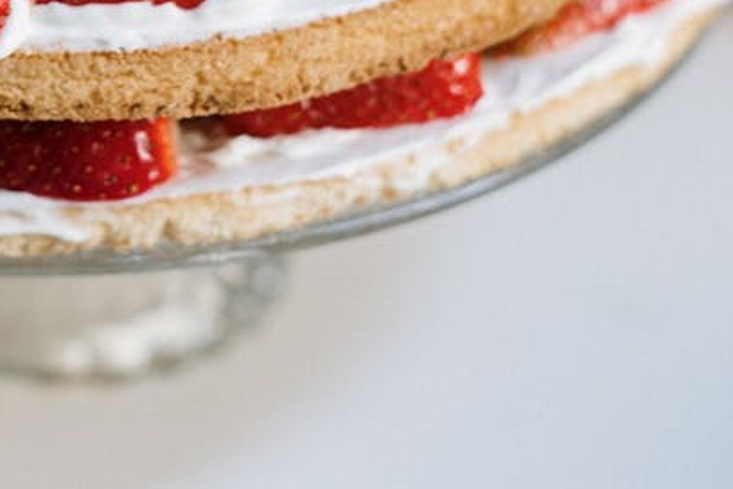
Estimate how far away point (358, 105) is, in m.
0.545
